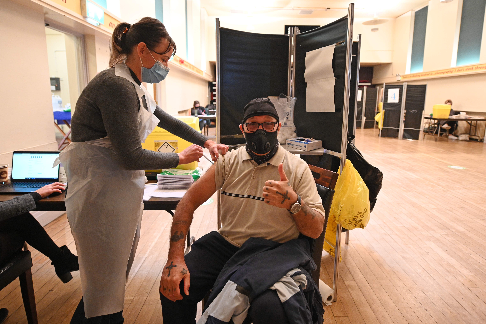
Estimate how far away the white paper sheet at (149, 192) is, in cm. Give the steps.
Opposite edges: (147, 184), (147, 200)
Real span: about 9.6 cm
Apparent span = 200 - 184 = 16 px
Focal length: about 270 px
Distance from the camera = focal length * real span / apparent span = 270 * 9.6 / 16 = 162.0 cm
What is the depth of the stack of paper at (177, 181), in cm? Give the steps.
Opposite edges: (157, 181), (194, 181)
Real span: about 21.8 cm
Apparent span = 194 - 157 = 37 px
Distance from the camera = focal length * real span / apparent span = 270 * 21.8 / 37 = 159.1 cm
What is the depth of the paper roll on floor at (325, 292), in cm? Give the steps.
Opposite edges: (320, 279), (328, 305)
Real span: about 17.8 cm
Apparent span = sqrt((328 - 320)^2 + (305 - 279)^2) = 27 px
Distance from the camera = focal length * real span / apparent span = 270 * 17.8 / 27 = 178.0 cm
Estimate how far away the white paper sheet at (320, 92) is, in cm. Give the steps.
Opposite edges: (320, 79), (320, 111)
Real span: about 25.5 cm
Apparent span = 111 - 79 = 32 px
Distance from the camera = focal length * real span / apparent span = 270 * 25.5 / 32 = 215.2 cm
